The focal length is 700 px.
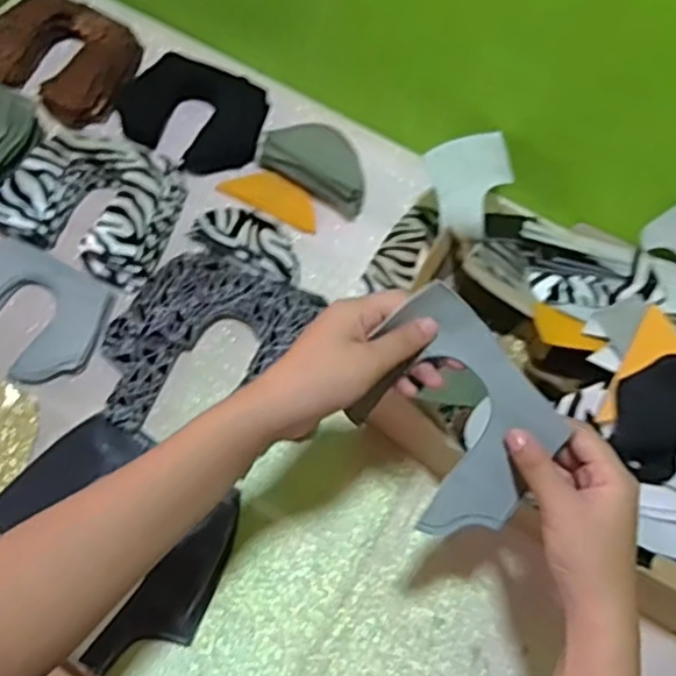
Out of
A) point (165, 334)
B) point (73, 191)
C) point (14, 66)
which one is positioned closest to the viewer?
point (165, 334)

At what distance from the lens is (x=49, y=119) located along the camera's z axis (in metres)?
0.733

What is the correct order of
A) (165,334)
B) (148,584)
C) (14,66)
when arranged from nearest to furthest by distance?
(148,584) < (165,334) < (14,66)

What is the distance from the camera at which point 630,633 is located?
1.245 ft

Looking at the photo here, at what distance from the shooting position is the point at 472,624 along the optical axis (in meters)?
0.567

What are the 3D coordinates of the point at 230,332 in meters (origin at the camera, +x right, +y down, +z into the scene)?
(-0.105, -0.005, 0.678)

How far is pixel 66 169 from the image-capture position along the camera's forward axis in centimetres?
67.8

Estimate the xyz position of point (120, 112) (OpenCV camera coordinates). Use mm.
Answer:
(-241, -249, 768)

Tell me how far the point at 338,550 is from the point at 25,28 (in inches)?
25.84

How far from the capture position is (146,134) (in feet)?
2.522

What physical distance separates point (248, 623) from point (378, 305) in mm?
300

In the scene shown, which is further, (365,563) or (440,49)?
(440,49)

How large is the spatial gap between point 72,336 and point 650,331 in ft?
1.628

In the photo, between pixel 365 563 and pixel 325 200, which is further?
pixel 325 200

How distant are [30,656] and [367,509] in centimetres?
32.0

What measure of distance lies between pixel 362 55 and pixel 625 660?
587 millimetres

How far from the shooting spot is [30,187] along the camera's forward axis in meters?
0.664

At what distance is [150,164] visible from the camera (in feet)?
2.274

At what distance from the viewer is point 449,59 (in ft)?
2.201

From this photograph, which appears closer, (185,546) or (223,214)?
(185,546)

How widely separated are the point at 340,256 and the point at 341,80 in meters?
0.203

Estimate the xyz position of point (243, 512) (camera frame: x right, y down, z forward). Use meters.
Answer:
(-0.080, 0.148, 0.590)

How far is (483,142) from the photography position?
0.681m
